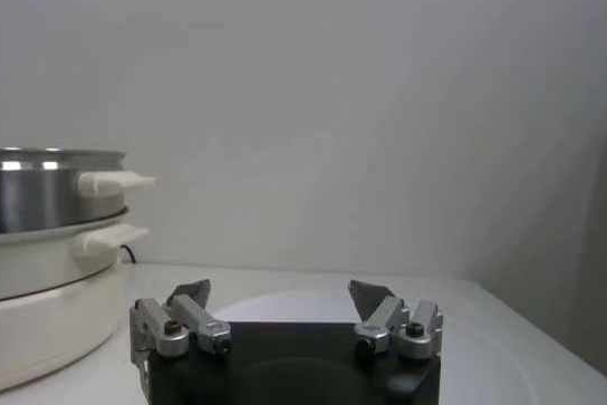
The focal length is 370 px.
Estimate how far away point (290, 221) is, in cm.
71.2
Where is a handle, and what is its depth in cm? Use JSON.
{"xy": [99, 183], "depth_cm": 35.8}
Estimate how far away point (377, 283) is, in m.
0.650
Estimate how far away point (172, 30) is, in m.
0.690
